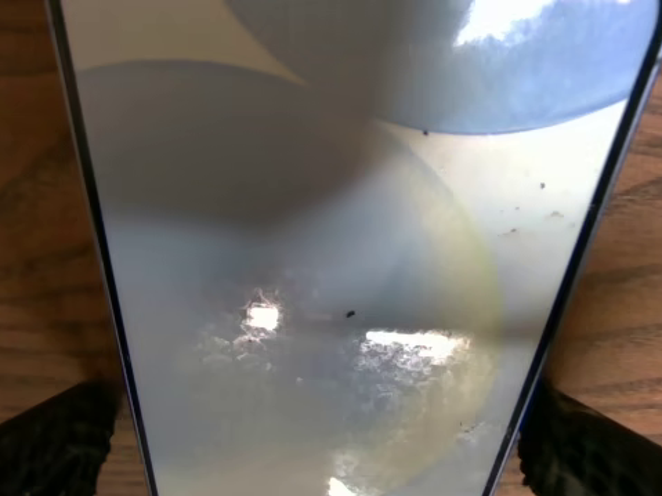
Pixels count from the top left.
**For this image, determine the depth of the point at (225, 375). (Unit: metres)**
~0.079 metres

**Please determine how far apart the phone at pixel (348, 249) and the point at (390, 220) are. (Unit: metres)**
~0.007 metres

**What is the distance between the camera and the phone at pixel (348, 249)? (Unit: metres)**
~0.066 metres

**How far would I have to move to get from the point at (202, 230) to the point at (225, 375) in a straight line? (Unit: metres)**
~0.029 metres

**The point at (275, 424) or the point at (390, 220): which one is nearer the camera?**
the point at (390, 220)

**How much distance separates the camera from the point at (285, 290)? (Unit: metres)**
~0.070 metres

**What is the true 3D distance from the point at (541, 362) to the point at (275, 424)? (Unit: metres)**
~0.049 metres

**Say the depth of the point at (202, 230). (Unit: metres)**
~0.066 metres

